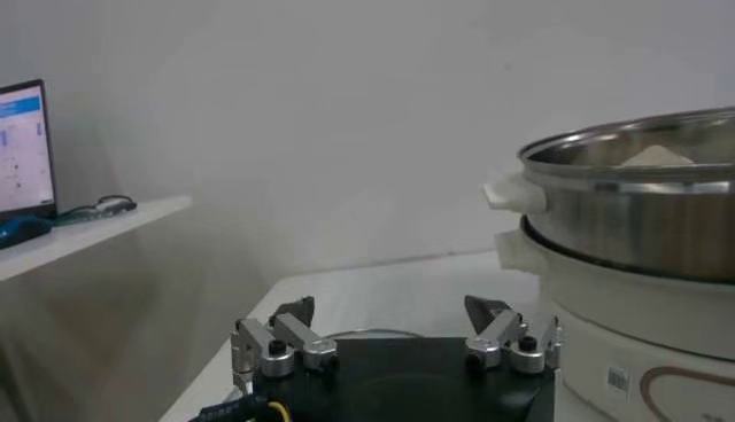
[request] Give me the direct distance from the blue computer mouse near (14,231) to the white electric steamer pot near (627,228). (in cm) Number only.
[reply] 64.7
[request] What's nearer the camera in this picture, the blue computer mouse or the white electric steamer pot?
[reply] white electric steamer pot
